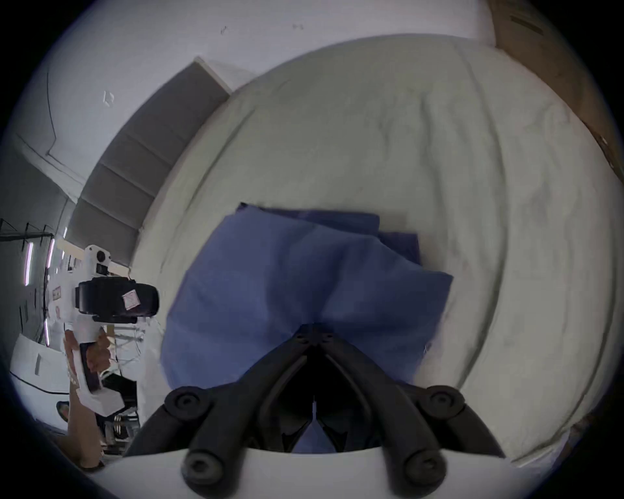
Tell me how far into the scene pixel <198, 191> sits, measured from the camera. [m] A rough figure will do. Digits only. 0.32
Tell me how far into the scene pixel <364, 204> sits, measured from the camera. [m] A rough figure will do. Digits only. 0.15
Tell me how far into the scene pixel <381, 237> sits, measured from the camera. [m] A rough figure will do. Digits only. 0.13
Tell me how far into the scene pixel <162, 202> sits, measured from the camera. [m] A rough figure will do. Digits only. 0.47
